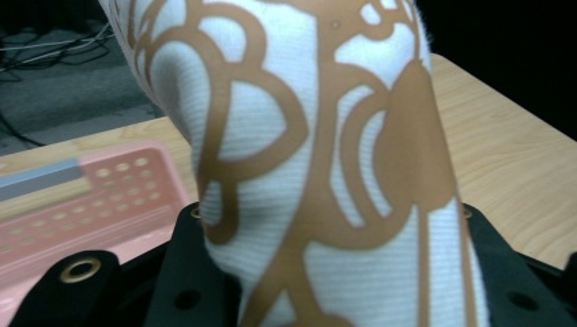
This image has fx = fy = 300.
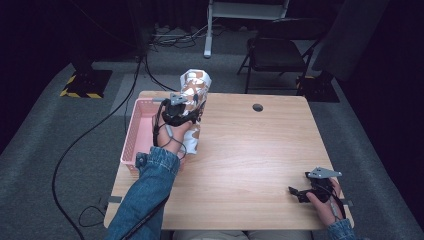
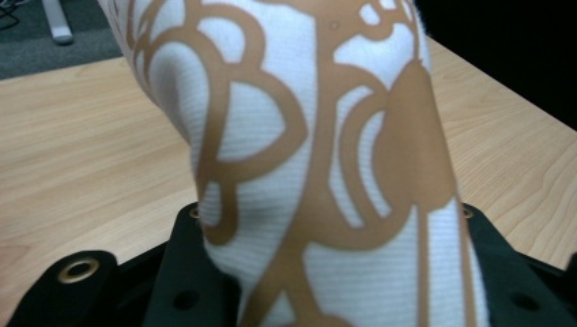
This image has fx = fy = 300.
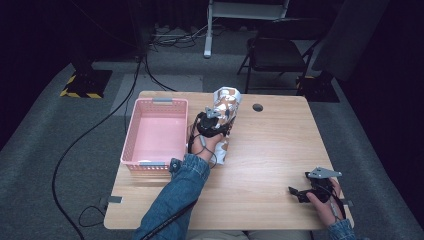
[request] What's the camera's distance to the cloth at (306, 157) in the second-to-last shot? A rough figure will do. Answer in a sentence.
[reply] It's about 51 millimetres away.
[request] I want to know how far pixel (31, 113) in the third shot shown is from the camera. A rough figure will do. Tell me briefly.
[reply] Approximately 253 millimetres.
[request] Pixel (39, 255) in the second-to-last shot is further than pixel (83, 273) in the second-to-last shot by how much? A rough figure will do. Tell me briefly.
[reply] Something like 120 millimetres.
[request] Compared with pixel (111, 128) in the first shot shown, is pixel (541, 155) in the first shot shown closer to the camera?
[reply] yes
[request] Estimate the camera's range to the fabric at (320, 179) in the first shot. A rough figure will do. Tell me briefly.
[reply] Roughly 52 millimetres.
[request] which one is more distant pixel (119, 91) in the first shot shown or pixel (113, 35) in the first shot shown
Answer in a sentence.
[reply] My answer is pixel (113, 35) in the first shot shown.
